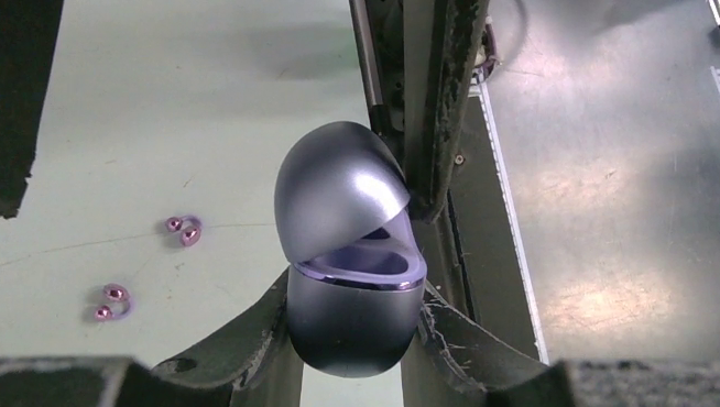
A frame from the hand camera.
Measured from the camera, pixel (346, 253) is 0.089 m away.
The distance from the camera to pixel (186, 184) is 0.406 m.
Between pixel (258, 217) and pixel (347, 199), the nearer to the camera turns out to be pixel (347, 199).
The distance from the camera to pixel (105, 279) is 0.370 m.
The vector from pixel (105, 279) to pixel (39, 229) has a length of 0.065 m.
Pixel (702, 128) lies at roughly 0.573 m from the camera.
